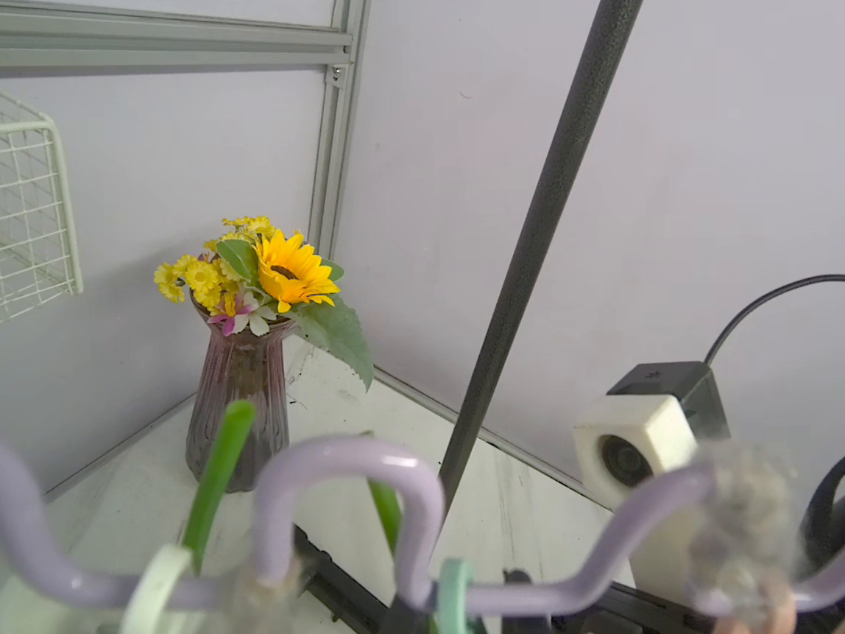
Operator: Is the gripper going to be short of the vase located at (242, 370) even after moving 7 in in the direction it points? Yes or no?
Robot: Yes
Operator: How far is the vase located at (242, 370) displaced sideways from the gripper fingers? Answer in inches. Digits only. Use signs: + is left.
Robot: 8.5
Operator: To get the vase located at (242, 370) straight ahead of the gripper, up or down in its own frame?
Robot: down
